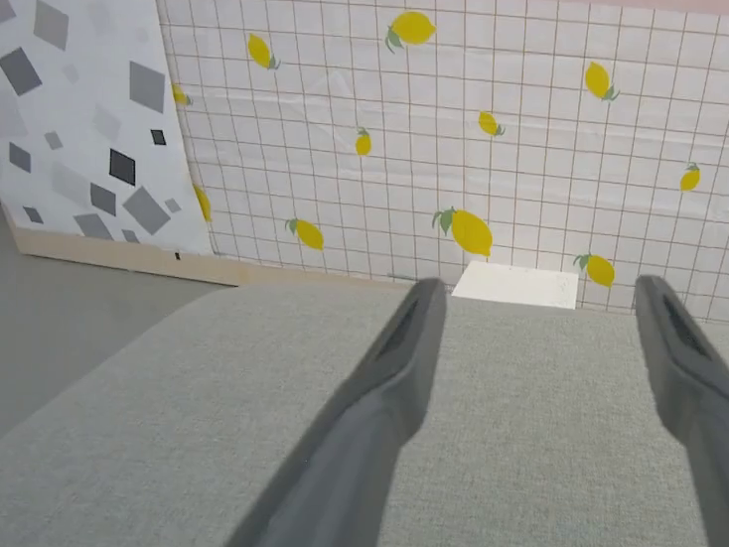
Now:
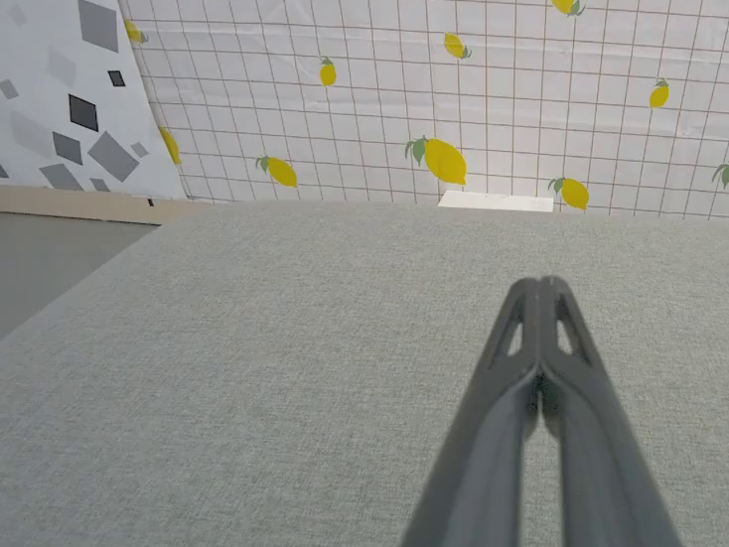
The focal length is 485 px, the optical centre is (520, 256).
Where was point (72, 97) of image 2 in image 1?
[113, 152]
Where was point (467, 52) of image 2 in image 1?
[500, 129]
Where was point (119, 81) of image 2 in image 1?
[161, 140]
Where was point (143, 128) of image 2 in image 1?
[179, 185]
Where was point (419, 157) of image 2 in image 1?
[446, 227]
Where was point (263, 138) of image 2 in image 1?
[294, 201]
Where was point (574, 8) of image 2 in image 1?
[608, 93]
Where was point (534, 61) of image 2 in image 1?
[566, 141]
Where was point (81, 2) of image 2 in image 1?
[133, 65]
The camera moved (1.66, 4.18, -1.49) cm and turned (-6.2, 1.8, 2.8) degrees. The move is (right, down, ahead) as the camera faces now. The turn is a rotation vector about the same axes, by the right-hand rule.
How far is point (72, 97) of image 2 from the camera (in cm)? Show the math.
Match in image 1: (113, 152)
Lens distortion: too large to triangulate
Depth by eye ≈ 91.1 cm
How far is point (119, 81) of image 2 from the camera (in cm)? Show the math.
Match in image 1: (161, 140)
Lens distortion: too large to triangulate
Depth by eye ≈ 88.6 cm
